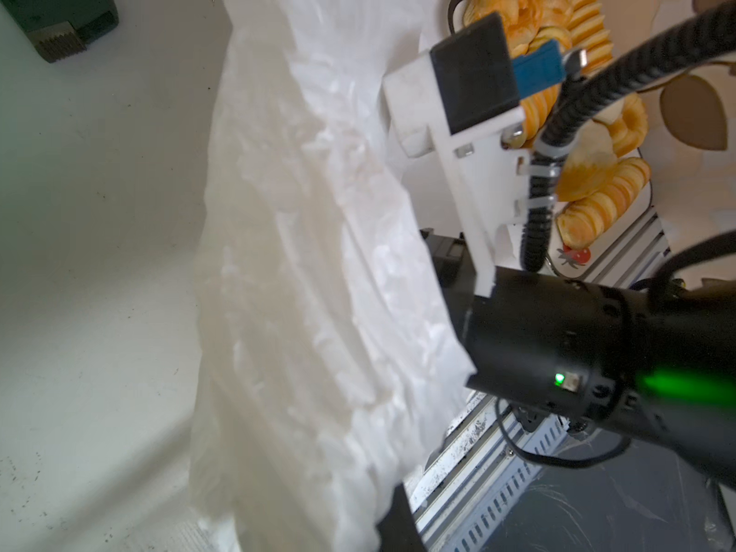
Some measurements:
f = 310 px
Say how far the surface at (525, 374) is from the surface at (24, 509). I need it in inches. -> 12.4 inches
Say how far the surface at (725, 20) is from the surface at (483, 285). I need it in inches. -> 3.3 inches
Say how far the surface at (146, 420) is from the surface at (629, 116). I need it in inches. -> 24.4 inches
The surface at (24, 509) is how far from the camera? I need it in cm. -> 20.2 centimeters
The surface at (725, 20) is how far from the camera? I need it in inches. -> 2.6 inches
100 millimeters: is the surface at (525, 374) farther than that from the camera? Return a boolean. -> true
